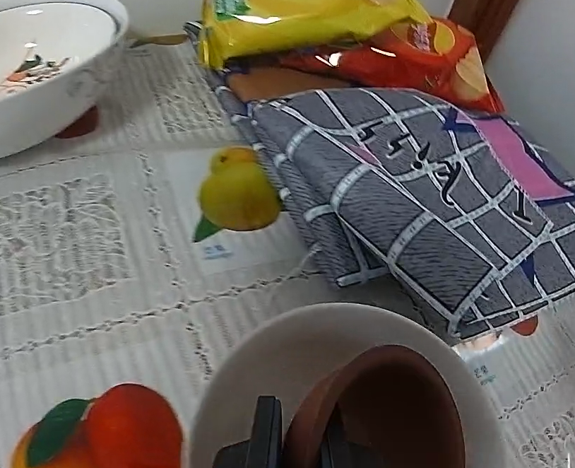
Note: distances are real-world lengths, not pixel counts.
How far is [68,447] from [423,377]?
14.9 centimetres

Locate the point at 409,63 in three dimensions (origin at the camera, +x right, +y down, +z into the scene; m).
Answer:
(0.104, -0.152, 0.351)

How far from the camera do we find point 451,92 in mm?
352

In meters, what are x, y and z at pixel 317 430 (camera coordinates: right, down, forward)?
(0.007, 0.045, 0.092)

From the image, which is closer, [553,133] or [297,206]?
[297,206]

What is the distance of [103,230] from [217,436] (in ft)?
0.484

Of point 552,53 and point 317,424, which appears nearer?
point 317,424

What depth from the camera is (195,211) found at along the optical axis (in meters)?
0.254

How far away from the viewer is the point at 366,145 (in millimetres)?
272

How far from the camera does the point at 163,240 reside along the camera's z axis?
23.6 centimetres

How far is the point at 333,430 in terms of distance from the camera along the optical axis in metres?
0.093

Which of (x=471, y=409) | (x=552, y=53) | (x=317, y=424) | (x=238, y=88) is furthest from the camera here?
(x=552, y=53)

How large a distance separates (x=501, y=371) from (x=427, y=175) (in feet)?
0.442

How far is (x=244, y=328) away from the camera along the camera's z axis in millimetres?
212

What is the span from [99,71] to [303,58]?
0.184m

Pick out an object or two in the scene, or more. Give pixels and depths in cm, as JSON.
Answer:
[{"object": "white plate", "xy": [246, 375], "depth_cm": 14.2}, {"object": "brown bowl", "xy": [391, 431], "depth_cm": 11.6}]

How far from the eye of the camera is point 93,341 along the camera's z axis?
189 mm

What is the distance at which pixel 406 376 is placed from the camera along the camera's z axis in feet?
0.388
